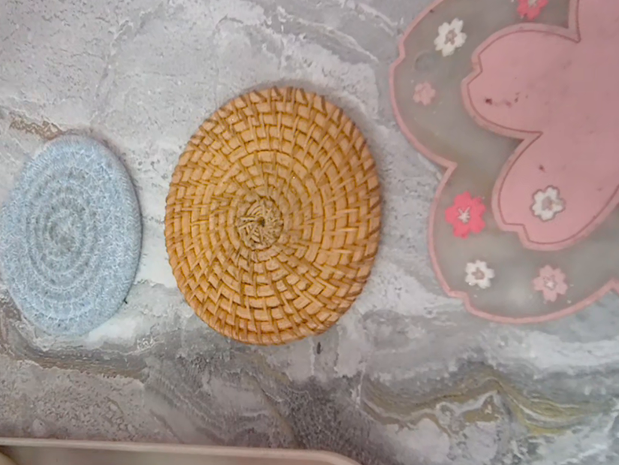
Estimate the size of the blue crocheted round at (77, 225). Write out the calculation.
True size ≈ 10.5 cm
Edge pixels: (30, 320), (113, 154)
Size in the image = √((113 - 30)² + (320 - 154)²) = 186 px
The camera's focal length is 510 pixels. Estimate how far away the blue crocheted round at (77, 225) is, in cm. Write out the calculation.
Distance = focal length × true size / size in the image = 510 × 10.5 / 186 = 28.8 cm
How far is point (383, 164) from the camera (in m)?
0.21
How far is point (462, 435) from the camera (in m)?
0.19
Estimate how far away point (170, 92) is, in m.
0.26
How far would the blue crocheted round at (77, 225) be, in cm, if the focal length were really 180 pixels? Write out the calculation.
Distance = focal length × true size / size in the image = 180 × 10.5 / 186 = 10.2 cm
